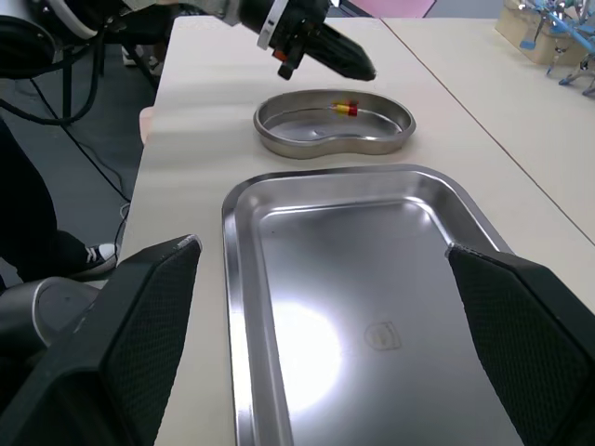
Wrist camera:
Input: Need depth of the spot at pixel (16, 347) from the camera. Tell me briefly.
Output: Depth: 33.9 centimeters.
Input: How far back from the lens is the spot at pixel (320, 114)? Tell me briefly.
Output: 42.7 centimeters, roughly.
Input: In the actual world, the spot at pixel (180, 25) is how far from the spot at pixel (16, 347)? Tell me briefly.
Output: Around 54.4 centimeters.
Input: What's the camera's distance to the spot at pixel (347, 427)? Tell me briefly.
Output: I'd estimate 20.3 centimeters.
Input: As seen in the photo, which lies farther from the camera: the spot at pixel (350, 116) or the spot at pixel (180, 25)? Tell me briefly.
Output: It's the spot at pixel (180, 25).
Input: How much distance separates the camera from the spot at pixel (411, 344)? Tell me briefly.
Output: Approximately 23.9 centimeters.
